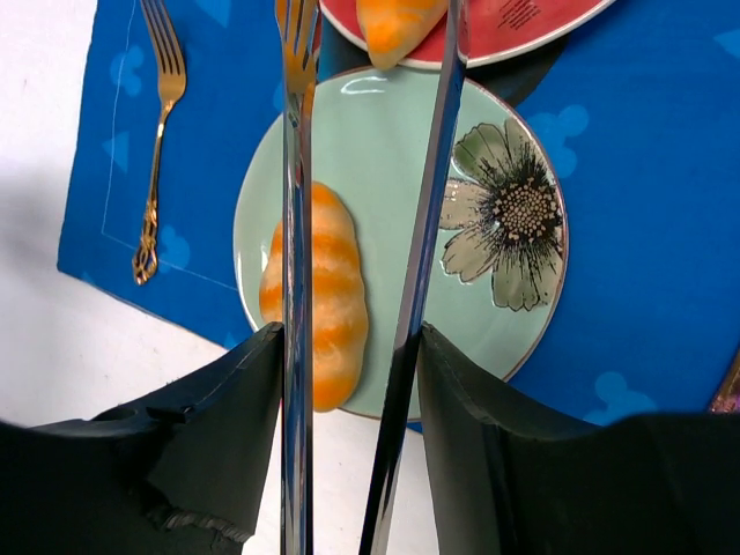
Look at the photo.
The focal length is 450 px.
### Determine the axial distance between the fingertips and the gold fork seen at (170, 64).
24.5 centimetres

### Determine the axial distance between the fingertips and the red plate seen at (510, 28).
15.5 centimetres

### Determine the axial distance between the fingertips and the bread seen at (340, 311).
6.2 centimetres

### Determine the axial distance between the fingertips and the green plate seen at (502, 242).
8.8 centimetres

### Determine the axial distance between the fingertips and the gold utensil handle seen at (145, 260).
15.2 centimetres

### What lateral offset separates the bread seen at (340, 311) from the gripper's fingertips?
1.0 centimetres left

